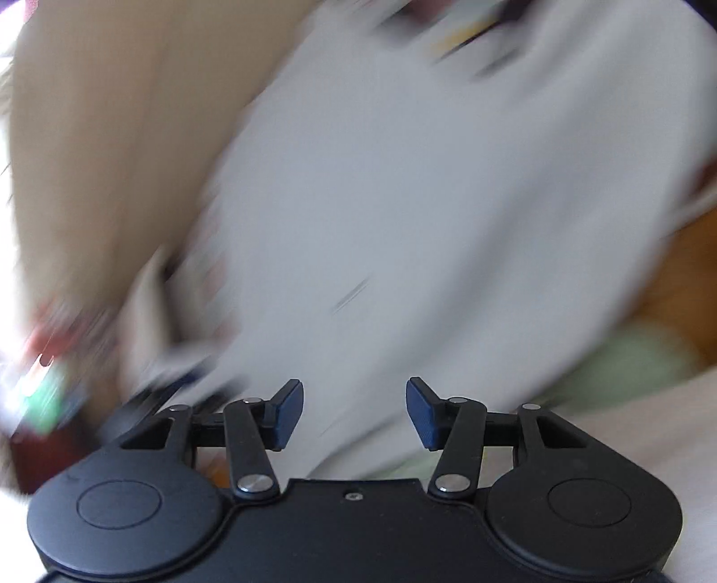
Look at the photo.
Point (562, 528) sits 37mm from the camera.
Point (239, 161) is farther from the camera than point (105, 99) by 231mm.
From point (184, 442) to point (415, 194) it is 307mm.
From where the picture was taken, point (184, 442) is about 67mm away.
